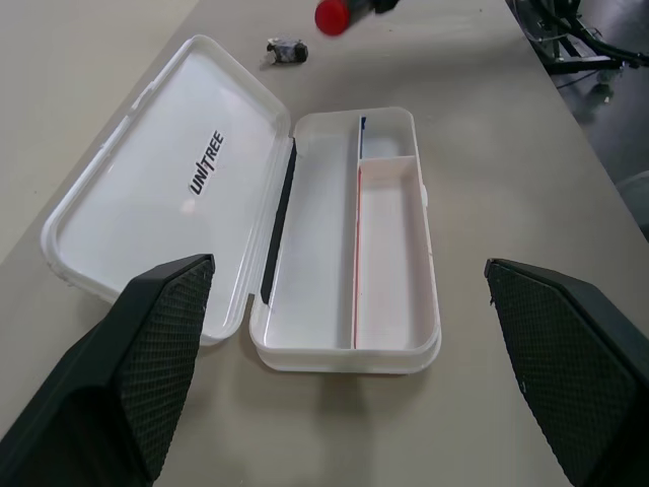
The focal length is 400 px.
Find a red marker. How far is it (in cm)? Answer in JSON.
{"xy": [337, 15], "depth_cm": 24.6}
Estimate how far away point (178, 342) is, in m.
0.079
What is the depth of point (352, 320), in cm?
19.5
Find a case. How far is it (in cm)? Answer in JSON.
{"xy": [345, 305], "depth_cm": 20.2}
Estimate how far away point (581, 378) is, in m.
0.066
